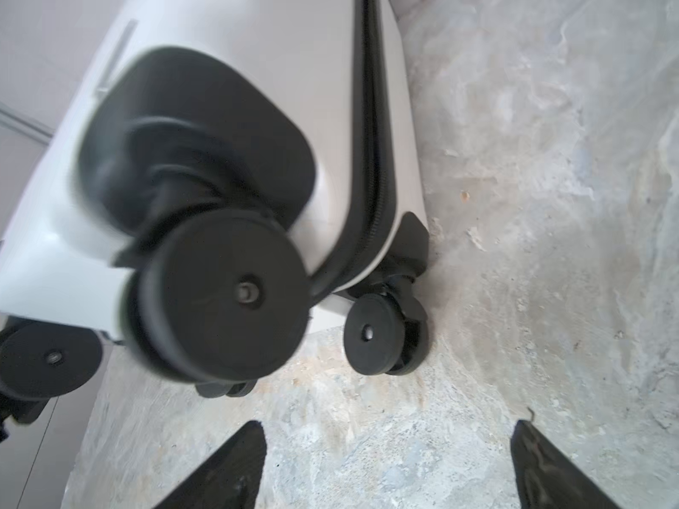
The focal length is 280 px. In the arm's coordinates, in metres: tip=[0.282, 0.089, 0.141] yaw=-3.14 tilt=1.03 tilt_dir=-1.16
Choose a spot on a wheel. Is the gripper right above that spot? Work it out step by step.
Wheel: at (374, 325)
Where the gripper would land: (482, 426)
Error right in the picture ≈ -0.059 m
Error up in the picture ≈ 0.063 m
Picture right, in the arm's axes = (cos(yaw), sin(yaw)) = (cos(-3.14), sin(-3.14)) = (-1.000, -0.002)
Picture up, in the arm's axes = (-sin(yaw), cos(yaw)) = (0.002, -1.000)
Move = error right × picture right + error up × picture up = -0.059 × (-1.000, -0.002) + 0.063 × (0.002, -1.000) = (0.059, -0.063) m
Goal = tip + move = (0.282, 0.089) + (0.059, -0.063) = (0.341, 0.026) m
Length of the move = √(0.059² + (-0.063)²) = 0.086 m
Lined up (within 0.02 m)? 0.086 ≥ 0.02, so no
